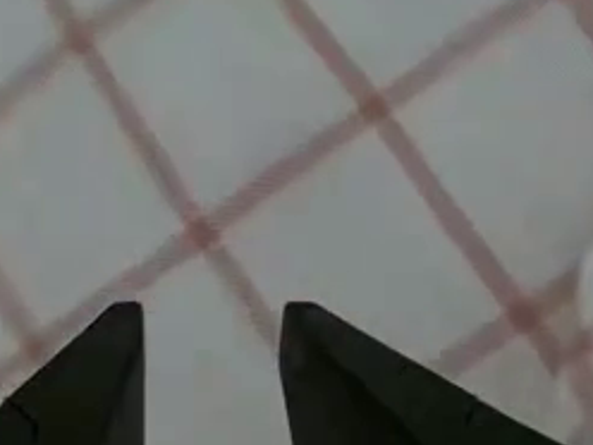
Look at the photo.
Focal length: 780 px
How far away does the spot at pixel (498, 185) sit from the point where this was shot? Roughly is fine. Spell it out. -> eight inches
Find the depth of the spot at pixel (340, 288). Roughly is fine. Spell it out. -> eight inches
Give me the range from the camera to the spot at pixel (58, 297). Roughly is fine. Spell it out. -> eight inches
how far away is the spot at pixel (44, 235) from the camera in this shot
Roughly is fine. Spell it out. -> eight inches
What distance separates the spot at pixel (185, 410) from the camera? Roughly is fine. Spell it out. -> eight inches
